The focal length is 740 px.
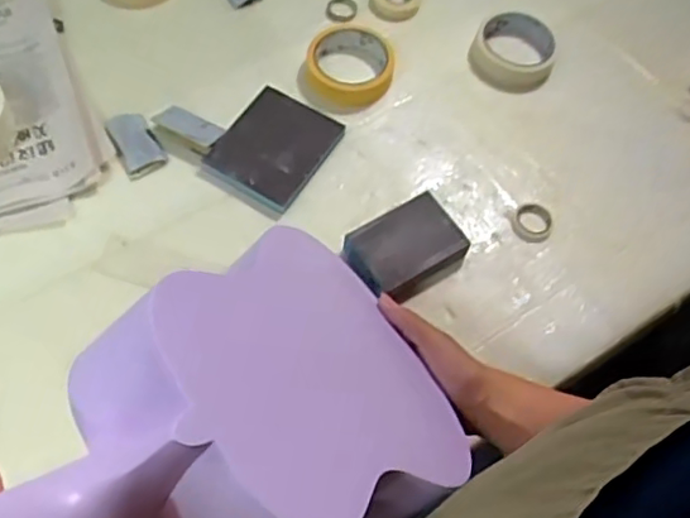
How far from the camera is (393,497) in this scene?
421 mm

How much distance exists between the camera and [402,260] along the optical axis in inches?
26.22

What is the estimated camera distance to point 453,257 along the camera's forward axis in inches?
26.54

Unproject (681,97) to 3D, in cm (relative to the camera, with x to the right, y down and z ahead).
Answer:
(34.8, -16.7, 77.8)

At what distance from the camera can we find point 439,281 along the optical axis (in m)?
0.676

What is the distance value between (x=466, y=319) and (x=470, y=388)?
0.136 m

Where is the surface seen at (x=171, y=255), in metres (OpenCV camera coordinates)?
(-0.159, -0.003, 0.677)

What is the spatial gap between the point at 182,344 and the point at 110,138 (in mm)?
429

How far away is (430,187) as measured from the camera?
721 mm

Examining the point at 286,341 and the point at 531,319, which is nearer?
the point at 286,341

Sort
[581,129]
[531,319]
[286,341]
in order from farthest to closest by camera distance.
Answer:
1. [581,129]
2. [531,319]
3. [286,341]

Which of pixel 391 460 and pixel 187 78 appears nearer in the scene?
pixel 391 460

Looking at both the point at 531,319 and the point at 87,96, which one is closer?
the point at 531,319

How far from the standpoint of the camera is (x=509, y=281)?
68.4 cm

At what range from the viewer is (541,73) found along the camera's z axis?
777mm

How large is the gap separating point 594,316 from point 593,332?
0.015 meters

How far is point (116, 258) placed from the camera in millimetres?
669

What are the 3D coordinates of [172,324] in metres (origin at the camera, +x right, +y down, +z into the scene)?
(-0.081, 0.030, 0.346)

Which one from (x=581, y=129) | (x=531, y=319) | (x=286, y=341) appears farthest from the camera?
(x=581, y=129)

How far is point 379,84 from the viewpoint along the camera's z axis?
742 mm

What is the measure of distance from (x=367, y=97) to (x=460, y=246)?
7.28 inches

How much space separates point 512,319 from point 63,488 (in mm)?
458

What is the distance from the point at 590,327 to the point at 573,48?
318 mm
